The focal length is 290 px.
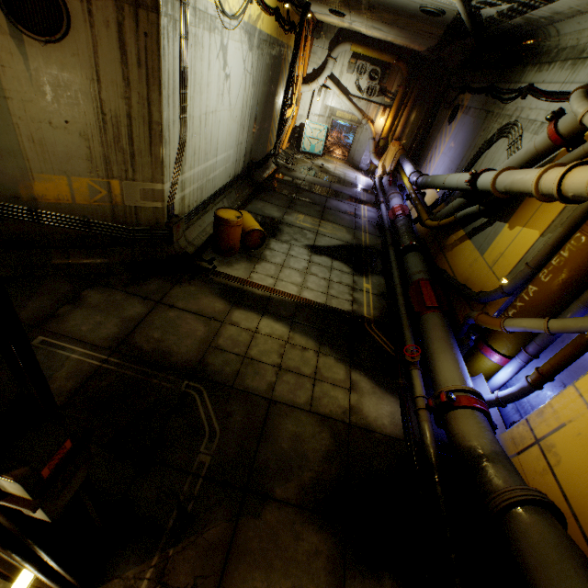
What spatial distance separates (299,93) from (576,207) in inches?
741

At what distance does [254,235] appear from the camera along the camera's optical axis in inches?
350

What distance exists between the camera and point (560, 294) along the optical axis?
535 centimetres

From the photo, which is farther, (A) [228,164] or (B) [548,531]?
(A) [228,164]

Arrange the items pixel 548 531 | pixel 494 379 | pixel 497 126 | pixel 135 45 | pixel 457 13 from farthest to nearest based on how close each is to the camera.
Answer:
pixel 497 126 > pixel 457 13 > pixel 494 379 > pixel 135 45 > pixel 548 531

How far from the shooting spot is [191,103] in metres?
6.64

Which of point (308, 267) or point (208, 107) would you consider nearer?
point (208, 107)

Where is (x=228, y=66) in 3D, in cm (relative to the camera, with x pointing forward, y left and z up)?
(788, 176, 609)

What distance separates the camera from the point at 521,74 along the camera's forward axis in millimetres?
9008

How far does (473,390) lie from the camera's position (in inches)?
219

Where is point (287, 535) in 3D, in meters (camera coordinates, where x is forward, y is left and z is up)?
(3.91, 0.09, -3.20)

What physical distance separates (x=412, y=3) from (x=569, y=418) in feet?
39.5

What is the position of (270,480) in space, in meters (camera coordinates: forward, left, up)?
(4.36, 0.35, -2.77)

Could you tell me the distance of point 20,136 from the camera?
16.8 feet

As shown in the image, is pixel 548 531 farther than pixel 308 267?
No

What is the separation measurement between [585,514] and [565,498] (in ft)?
0.97

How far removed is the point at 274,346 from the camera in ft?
21.0

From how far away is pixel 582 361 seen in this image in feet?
16.7

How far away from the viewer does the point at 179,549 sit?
11.6 feet

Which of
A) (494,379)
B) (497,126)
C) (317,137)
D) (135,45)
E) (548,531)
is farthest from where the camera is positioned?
(317,137)

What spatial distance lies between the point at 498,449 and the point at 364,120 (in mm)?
20849

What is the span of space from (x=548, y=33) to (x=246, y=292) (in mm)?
10702

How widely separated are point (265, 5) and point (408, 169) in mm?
8545
